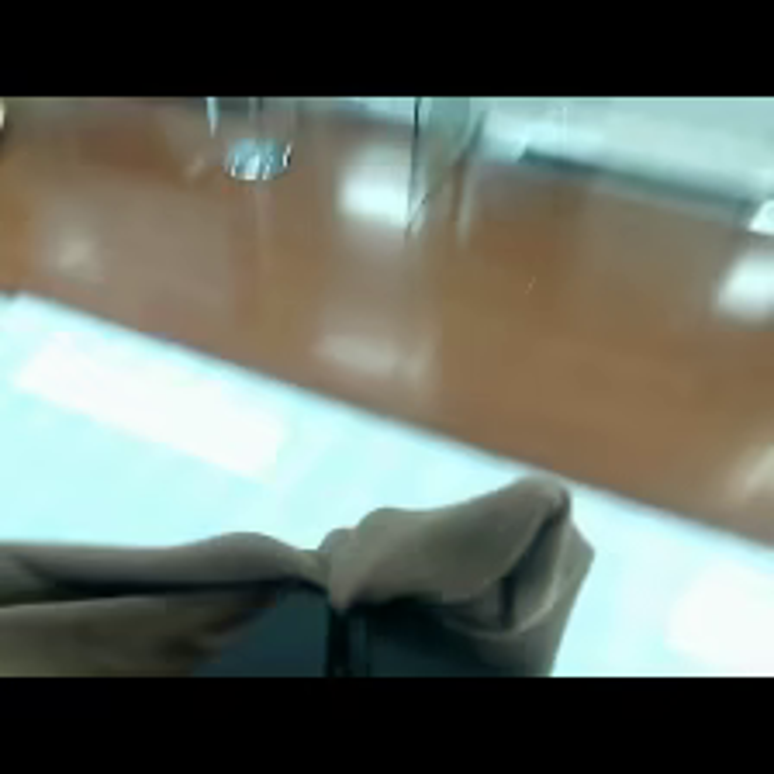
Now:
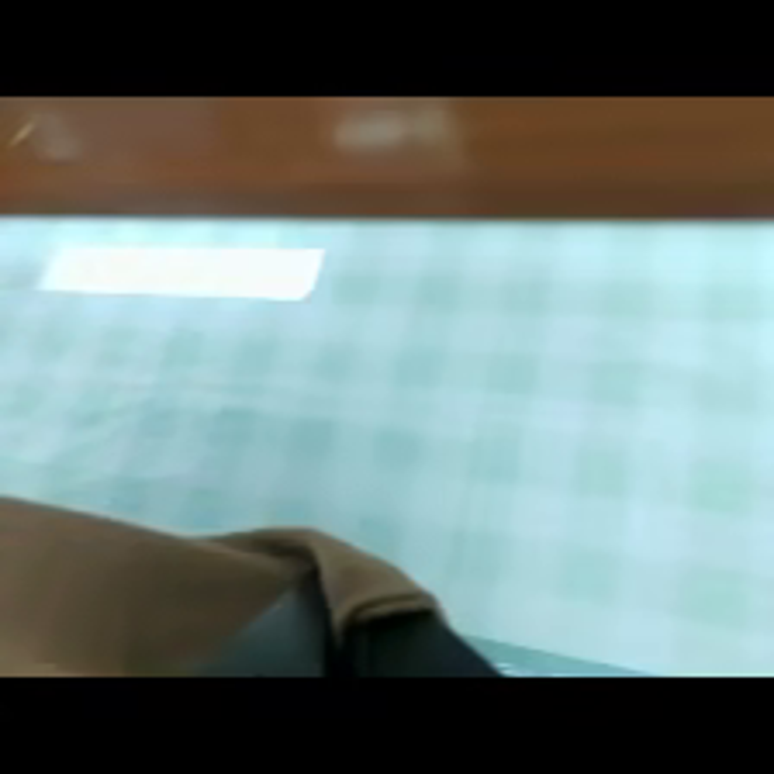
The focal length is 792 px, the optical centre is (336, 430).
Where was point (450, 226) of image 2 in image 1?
[484, 454]
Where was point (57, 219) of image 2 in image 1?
[164, 338]
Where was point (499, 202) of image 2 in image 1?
[525, 450]
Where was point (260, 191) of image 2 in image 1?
[342, 377]
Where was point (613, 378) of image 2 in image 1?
[585, 607]
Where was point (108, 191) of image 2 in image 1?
[217, 333]
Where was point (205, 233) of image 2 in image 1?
[288, 392]
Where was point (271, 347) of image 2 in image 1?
[322, 496]
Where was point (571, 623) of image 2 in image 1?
out of view
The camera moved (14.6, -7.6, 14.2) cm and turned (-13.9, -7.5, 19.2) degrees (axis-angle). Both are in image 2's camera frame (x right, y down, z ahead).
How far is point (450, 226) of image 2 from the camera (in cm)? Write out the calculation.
Same point in image 1: (484, 454)
Lens distortion: small
Corrected for the turn = (484, 454) rotated by (13.9, 7.5, -19.2) degrees = (566, 188)
Parallax in x = 566 - 450 = 116 px
Pixels from centre = 566 - 336 = 230 px
Depth = (focal length * move right - pixels from centre * move ahead) / parallax = (792 * 14.6 - 230 * 14.2) / 116 = (11563.2 - 3266) / 116 = 8297.2 / 116 = 71.5 cm
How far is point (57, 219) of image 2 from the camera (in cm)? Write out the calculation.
Same point in image 1: (164, 338)
Lens distortion: small
Corrected for the turn = (164, 338) rotated by (13.9, 7.5, -19.2) degrees = (209, 189)
Parallax in x = 209 - 57 = 152 px
Pixels from centre = 209 - 336 = -127 px
Depth = (focal length * move right - pixels from centre * move ahead) / parallax = (792 * 14.6 - (-127) * 14.2) / 152 = (11563.2 - (-1803.4)) / 152 = 13366.6 / 152 = 87.9 cm
